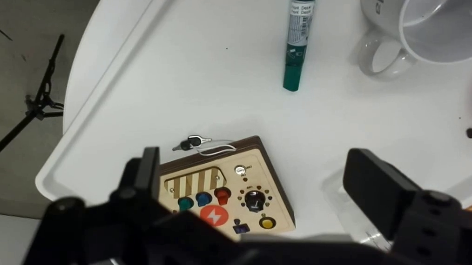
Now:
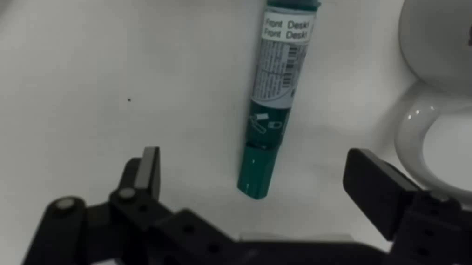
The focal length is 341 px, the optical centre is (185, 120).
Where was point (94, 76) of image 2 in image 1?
[210, 38]
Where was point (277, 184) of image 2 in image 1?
[303, 85]
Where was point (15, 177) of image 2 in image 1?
[171, 91]
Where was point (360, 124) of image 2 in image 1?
[345, 50]
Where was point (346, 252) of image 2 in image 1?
on the gripper
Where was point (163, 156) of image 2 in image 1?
[244, 75]
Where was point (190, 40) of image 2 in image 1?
[256, 16]
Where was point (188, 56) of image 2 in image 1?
[255, 24]
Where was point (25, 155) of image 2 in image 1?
[176, 79]
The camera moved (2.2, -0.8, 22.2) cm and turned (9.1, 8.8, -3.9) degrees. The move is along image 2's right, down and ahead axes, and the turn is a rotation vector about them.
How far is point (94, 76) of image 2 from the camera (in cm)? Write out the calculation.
In image 1: (210, 38)
Lens distortion: small
With the camera's turn undone = (210, 38) rotated by (-9.1, -8.8, 3.9) degrees = (161, 94)
Disparity in x = 161 − 94 = 67 px
Pixels from centre = 161 − 185 = -24 px
Depth = (focal length × move right − pixels from centre × move ahead) ÷ disparity = (341 × 2.2 − (-24) × 22.2) ÷ 67 = (750.2 − (-532.8)) ÷ 67 = 1283 ÷ 67 = 19.1 cm
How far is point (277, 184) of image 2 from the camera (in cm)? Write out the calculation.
In image 1: (303, 85)
Lens distortion: small
With the camera's turn undone = (303, 85) rotated by (-9.1, -8.8, 3.9) degrees = (247, 146)
Disparity in y = 146 − 184 = -38 px
Pixels from centre = 146 − 120 = 26 px
Depth = (focal length × move down − pixels from centre × move ahead) ÷ disparity = (341 × (-0.8) − 26 × 22.2) ÷ (-38) = (-272.8 − 577.2) ÷ (-38) = -850 ÷ (-38) = 22.4 cm
